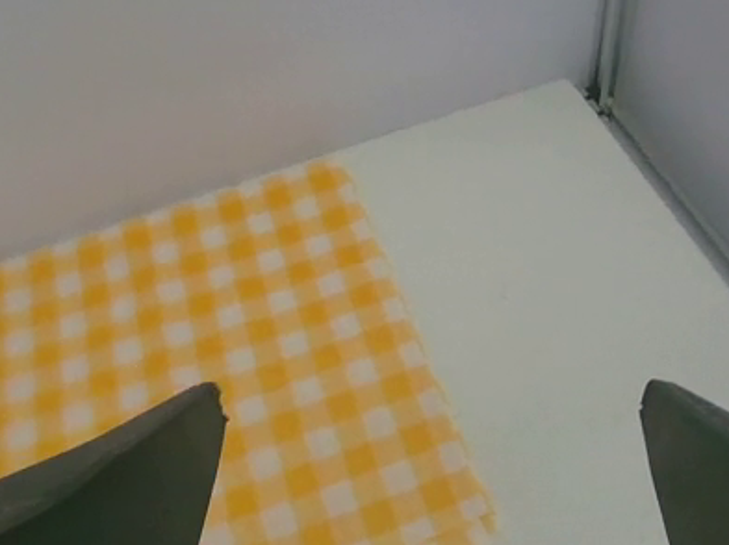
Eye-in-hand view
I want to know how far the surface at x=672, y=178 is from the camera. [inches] Around 29.5 in
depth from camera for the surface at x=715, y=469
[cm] Around 10.7 cm
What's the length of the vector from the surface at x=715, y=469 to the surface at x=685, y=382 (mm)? Around 546 mm
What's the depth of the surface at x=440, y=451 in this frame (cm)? Around 58.8 cm
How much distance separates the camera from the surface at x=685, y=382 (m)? Around 0.600 m
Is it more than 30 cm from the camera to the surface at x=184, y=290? Yep
